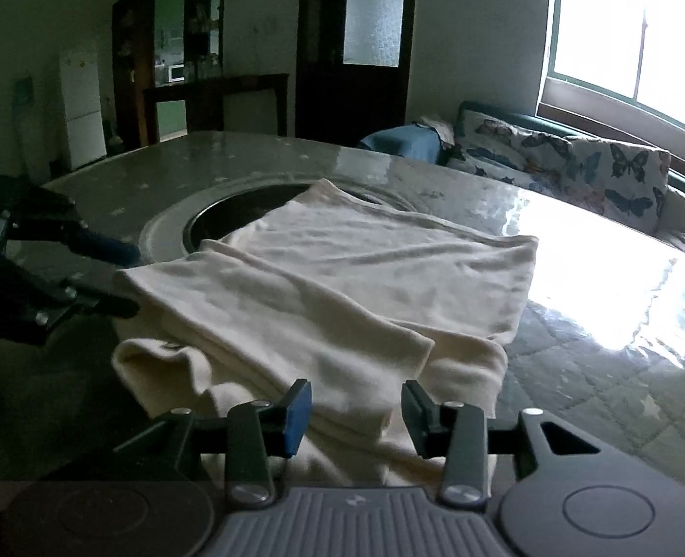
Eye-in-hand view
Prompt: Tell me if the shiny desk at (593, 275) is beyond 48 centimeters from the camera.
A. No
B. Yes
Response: A

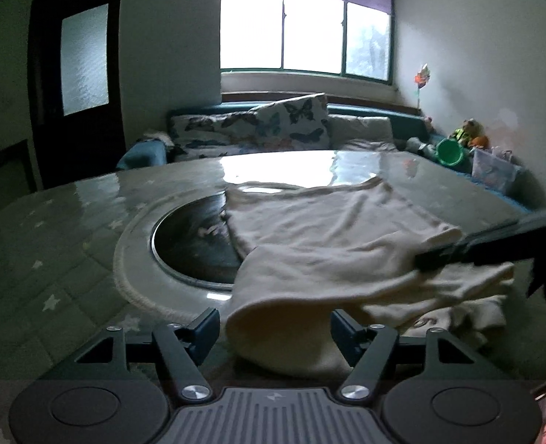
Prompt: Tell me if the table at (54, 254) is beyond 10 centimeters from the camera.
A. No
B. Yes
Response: B

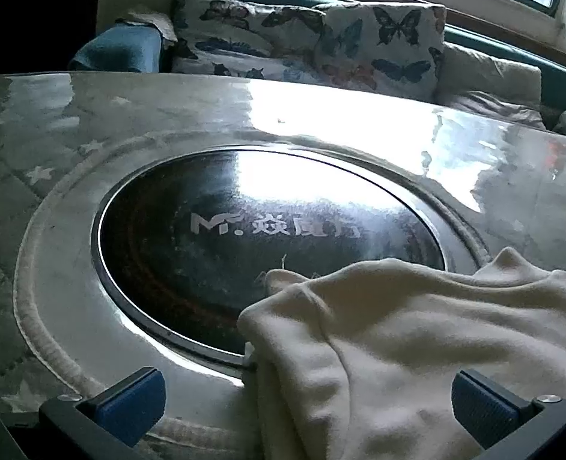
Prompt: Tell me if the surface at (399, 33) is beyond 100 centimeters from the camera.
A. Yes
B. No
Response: A

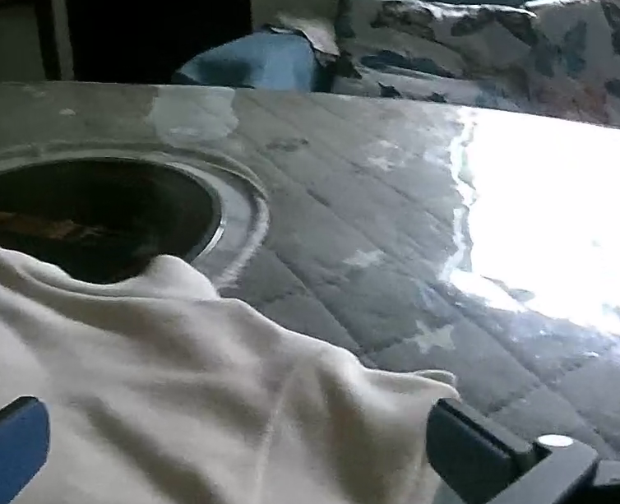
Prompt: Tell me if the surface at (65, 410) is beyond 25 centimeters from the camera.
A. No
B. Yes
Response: A

